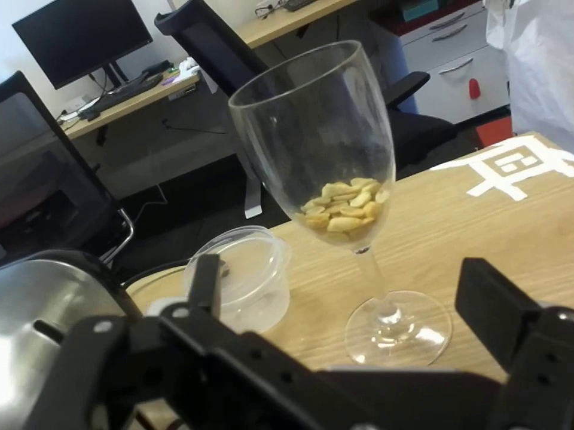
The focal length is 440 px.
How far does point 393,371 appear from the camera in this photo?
9.8 centimetres

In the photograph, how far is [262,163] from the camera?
0.235 m

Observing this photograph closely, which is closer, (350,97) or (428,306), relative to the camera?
(350,97)

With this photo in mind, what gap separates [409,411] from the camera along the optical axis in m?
0.085

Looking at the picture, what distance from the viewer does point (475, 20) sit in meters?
1.983

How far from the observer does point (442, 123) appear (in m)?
1.377

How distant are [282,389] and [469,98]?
7.769 feet

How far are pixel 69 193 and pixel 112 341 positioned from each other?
182.5 cm

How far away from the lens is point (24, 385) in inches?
6.67

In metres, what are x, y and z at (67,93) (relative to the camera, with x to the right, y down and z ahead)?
(-1.460, -0.810, 2.847)

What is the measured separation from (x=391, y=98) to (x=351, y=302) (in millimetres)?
884

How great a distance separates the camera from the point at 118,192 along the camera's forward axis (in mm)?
3230

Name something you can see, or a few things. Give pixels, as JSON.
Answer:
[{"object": "clear bowl", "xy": [260, 299]}, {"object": "wine glass", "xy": [342, 206]}]

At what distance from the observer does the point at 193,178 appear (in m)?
3.189

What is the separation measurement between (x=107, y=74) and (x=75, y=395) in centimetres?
300.3

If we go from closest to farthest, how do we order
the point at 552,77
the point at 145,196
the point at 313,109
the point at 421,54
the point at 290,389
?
the point at 290,389 < the point at 313,109 < the point at 552,77 < the point at 421,54 < the point at 145,196

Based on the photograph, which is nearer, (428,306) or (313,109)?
(313,109)

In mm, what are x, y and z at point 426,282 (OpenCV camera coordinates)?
(113, 55, 366)
